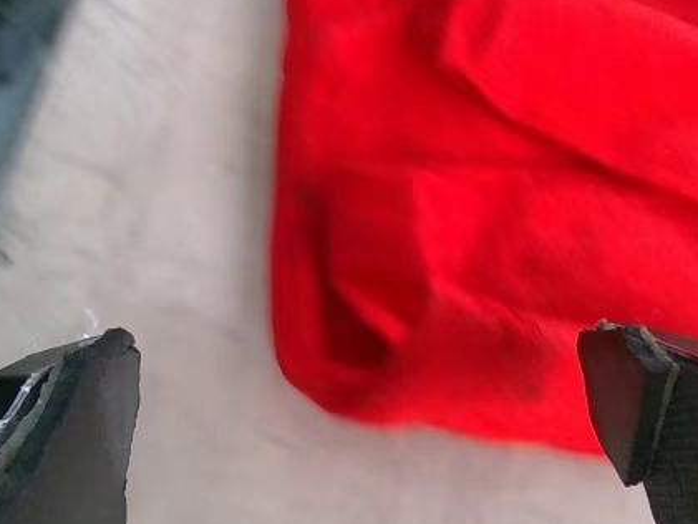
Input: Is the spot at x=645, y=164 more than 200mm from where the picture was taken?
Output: no
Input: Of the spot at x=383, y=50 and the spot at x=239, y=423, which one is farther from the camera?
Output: the spot at x=383, y=50
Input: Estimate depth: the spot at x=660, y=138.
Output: 150mm
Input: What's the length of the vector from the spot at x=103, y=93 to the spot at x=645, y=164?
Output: 115mm
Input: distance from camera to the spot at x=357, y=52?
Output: 143mm
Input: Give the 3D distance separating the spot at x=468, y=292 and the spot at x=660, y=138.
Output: 64mm
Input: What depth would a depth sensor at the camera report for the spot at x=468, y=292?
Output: 123mm
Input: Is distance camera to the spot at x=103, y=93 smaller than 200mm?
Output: yes
